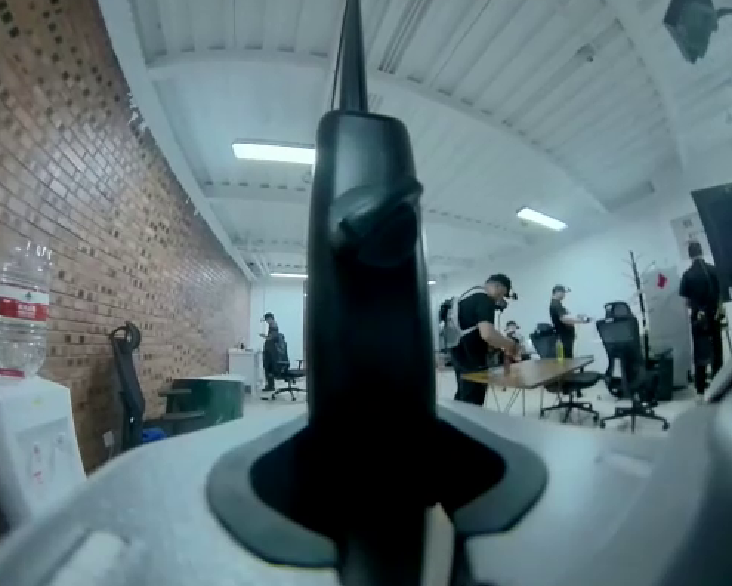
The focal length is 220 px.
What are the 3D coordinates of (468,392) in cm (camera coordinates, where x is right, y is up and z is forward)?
(75.1, -73.2, 147.7)

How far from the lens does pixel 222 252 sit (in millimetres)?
2828

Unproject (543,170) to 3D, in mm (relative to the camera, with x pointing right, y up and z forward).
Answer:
(2008, 1380, 1953)

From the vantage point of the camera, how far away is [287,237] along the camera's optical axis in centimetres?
357.6

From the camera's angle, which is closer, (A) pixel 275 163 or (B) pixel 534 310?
(A) pixel 275 163

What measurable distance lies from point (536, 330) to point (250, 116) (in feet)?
10.96

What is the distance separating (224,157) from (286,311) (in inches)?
103.40

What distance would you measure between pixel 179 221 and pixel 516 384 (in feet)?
9.06

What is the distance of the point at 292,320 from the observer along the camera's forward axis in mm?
3776

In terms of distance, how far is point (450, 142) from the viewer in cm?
178.5

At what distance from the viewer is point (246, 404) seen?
2.65 m

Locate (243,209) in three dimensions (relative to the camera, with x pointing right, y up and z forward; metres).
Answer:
(-1.651, 1.134, 2.672)

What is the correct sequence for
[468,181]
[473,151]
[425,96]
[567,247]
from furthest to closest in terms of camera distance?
1. [567,247]
2. [468,181]
3. [473,151]
4. [425,96]

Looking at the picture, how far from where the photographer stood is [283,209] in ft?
9.11

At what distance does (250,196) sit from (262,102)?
1164mm

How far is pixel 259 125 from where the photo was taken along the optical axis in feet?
4.85

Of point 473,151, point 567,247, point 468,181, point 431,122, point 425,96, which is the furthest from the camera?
point 567,247

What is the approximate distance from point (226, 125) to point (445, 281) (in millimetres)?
4874

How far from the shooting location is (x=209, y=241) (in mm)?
2312

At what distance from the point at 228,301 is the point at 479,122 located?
3.82 metres

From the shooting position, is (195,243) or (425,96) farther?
(195,243)

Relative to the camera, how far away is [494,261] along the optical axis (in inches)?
163.68

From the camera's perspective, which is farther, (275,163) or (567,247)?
(567,247)
